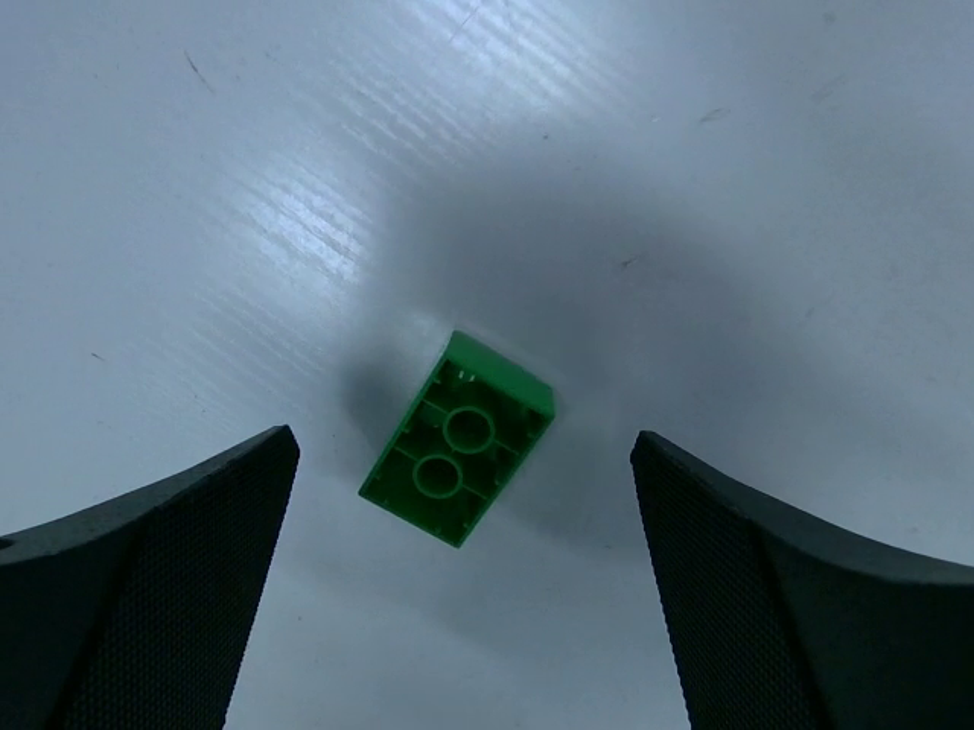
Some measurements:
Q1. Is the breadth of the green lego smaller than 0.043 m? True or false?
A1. True.

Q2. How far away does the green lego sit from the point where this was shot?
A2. 0.144 m.

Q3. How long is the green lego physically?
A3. 0.050 m.

